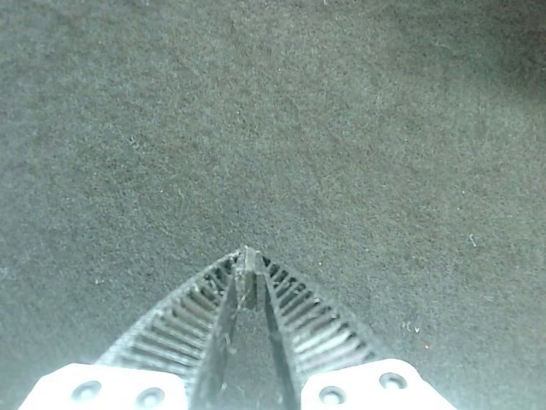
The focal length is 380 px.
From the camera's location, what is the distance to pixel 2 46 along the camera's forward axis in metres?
0.175
